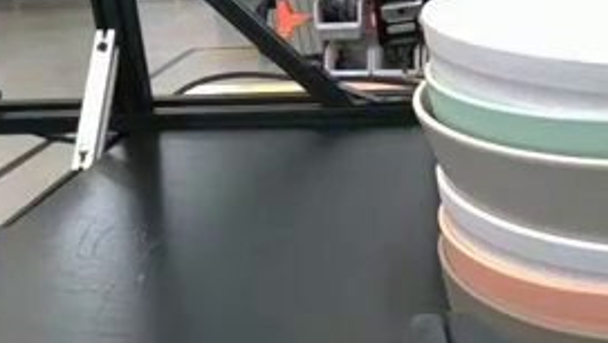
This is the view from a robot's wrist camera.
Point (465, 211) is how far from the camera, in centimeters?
approximately 27.3 cm
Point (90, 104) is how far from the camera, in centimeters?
approximately 73.3 cm
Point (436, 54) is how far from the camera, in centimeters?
approximately 26.2 cm
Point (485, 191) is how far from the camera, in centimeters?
approximately 25.7 cm
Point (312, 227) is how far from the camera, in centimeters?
approximately 53.3 cm
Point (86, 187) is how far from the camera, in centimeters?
approximately 65.4 cm
